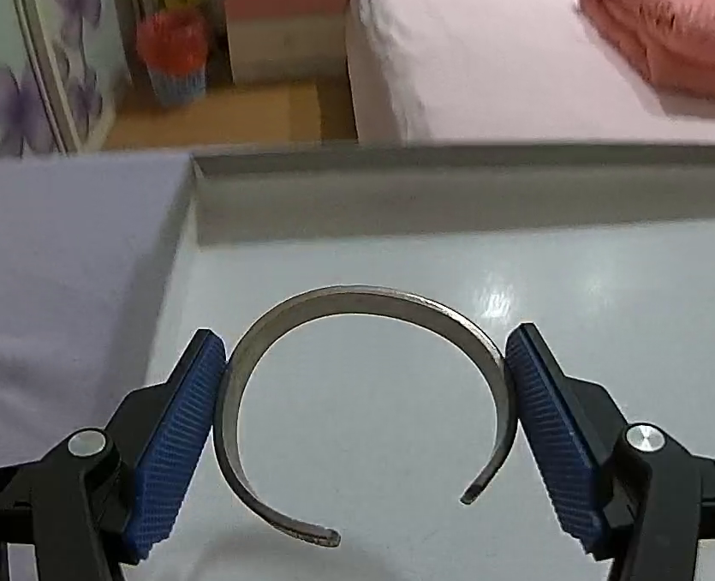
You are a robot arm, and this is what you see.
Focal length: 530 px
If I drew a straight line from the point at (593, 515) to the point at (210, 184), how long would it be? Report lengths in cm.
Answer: 21.2 centimetres
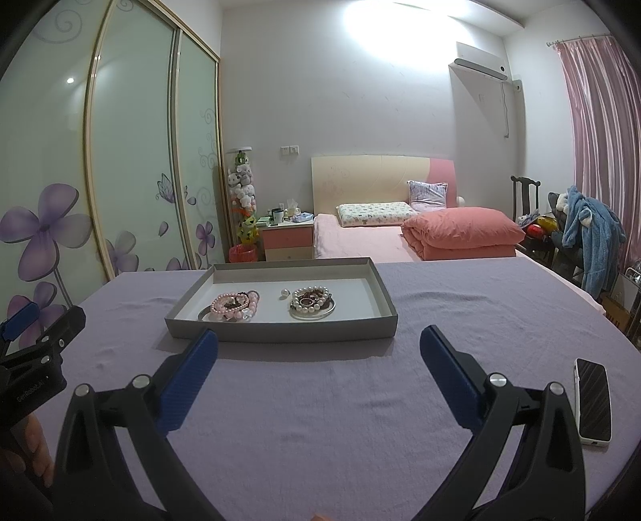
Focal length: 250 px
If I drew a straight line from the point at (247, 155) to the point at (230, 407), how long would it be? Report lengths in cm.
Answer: 236.5 centimetres
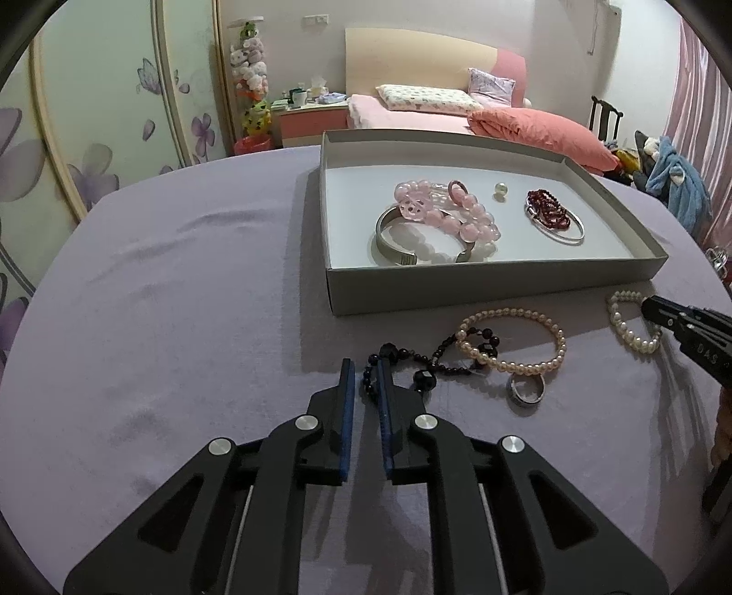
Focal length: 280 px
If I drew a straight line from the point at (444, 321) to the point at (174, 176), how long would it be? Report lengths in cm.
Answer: 36.0 centimetres
